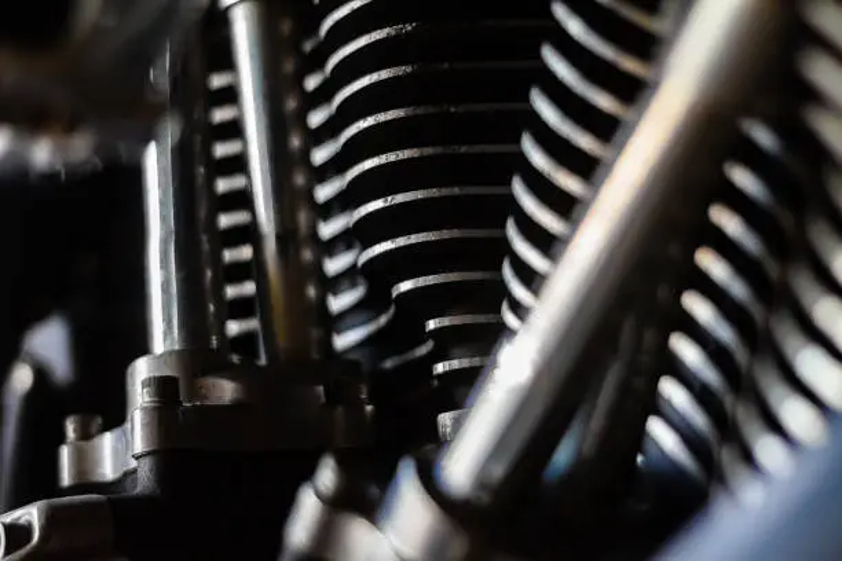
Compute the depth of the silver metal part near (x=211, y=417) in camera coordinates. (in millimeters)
604 millimeters
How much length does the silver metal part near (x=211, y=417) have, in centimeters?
10.0 centimeters
